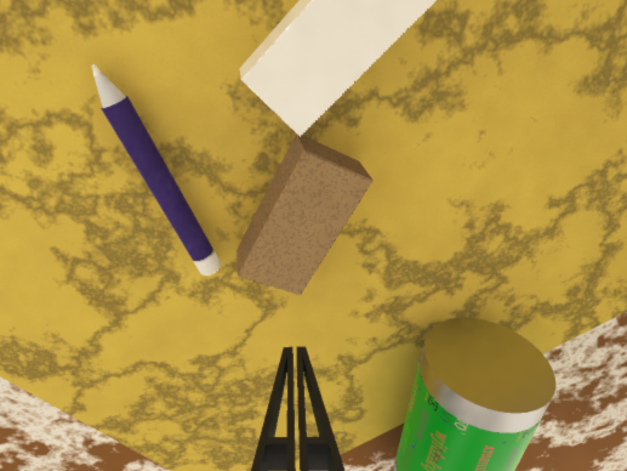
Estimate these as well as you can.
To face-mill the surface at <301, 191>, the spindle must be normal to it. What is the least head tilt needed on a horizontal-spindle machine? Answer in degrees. 90 degrees.
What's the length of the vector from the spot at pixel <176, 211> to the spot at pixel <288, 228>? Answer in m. 0.048 m.
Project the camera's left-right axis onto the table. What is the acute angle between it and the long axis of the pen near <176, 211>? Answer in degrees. 72 degrees.
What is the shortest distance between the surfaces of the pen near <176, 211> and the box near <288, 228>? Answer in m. 0.009 m.
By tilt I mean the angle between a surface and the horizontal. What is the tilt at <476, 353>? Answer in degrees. 90 degrees.
